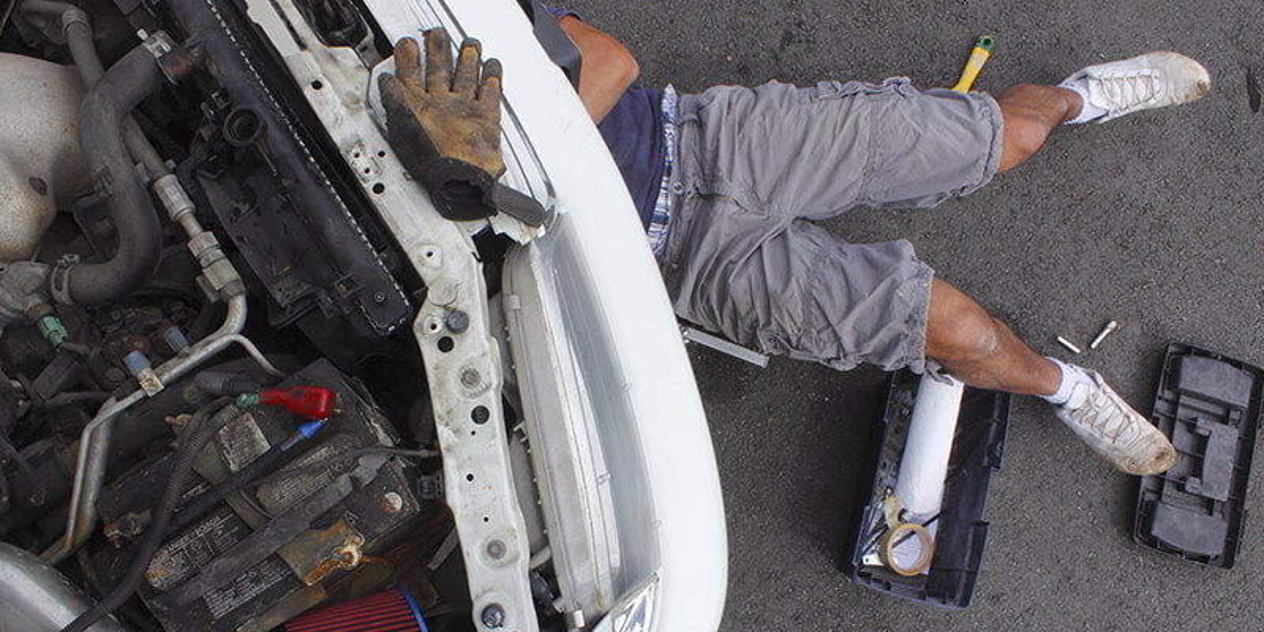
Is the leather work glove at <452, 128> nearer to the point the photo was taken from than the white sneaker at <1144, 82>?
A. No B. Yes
B.
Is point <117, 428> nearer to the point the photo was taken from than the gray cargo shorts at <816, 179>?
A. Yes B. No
A.
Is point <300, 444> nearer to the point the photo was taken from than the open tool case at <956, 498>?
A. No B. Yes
B.
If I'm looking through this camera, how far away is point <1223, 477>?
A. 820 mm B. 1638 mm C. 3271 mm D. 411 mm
B.
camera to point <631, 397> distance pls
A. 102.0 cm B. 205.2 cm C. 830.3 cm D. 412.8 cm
A.
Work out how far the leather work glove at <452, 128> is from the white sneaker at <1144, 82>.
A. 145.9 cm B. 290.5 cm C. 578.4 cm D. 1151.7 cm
A.
